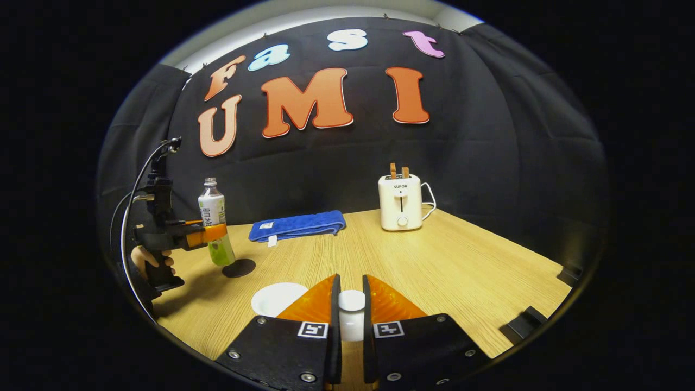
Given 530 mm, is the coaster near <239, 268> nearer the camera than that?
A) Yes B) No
A
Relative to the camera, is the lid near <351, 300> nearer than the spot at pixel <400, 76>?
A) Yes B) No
A
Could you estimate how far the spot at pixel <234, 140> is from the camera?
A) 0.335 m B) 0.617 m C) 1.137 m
B
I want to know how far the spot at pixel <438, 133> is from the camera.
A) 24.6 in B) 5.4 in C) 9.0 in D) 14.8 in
A
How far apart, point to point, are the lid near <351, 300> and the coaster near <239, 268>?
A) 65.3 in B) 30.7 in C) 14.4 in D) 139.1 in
C
